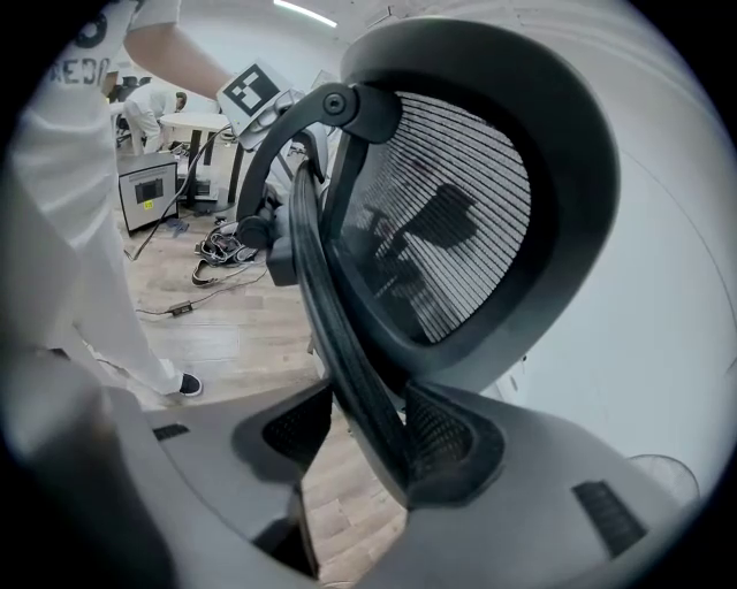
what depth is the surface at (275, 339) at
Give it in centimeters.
Close to 96.3 cm.
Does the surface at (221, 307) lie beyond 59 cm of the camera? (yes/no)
yes
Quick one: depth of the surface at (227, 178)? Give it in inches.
The surface at (227, 178) sits about 49.3 in away.
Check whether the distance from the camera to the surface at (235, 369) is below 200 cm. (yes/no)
yes
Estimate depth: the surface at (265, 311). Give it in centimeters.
It's 102.4 cm away.
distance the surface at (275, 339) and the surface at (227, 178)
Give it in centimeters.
My estimate is 169.7 cm.
